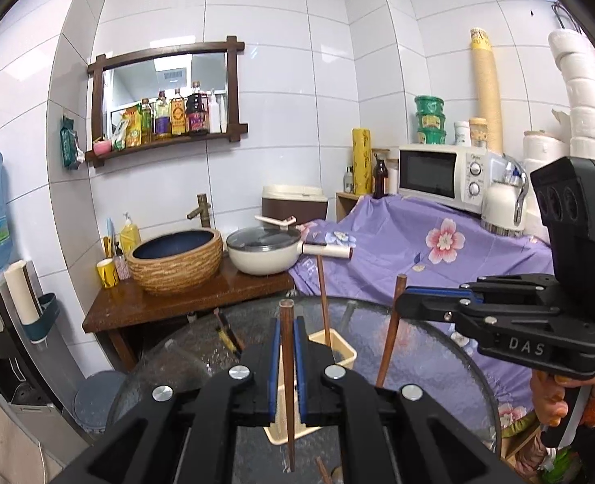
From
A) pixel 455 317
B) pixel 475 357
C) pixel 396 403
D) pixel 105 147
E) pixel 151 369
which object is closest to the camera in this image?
pixel 396 403

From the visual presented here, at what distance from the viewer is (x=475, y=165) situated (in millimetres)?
714

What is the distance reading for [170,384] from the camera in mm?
417

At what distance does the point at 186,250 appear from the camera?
1.010 m

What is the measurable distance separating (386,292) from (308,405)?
0.797m

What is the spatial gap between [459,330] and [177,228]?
1200 millimetres

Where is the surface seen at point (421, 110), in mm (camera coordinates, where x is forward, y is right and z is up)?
(932, 571, 611)

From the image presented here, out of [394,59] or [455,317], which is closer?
[455,317]

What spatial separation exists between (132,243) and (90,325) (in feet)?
1.474

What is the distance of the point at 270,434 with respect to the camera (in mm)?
316

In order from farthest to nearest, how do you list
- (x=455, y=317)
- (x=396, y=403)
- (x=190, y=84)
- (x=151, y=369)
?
(x=190, y=84), (x=151, y=369), (x=455, y=317), (x=396, y=403)

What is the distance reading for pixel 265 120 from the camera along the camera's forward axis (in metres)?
1.152

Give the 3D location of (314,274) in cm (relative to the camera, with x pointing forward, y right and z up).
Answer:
(91.4, 6.2, -11.9)

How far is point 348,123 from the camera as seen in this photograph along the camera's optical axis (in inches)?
53.23

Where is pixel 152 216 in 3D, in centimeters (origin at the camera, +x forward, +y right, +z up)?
(103.3, -68.4, 13.0)

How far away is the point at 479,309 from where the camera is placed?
10.8 centimetres

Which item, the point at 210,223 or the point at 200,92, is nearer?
the point at 200,92

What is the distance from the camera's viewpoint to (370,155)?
1233 millimetres

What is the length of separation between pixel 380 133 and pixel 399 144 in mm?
158

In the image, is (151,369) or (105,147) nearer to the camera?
(151,369)

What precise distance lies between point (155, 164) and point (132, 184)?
0.473 feet

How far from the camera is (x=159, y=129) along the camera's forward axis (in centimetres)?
86.9

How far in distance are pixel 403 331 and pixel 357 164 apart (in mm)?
951
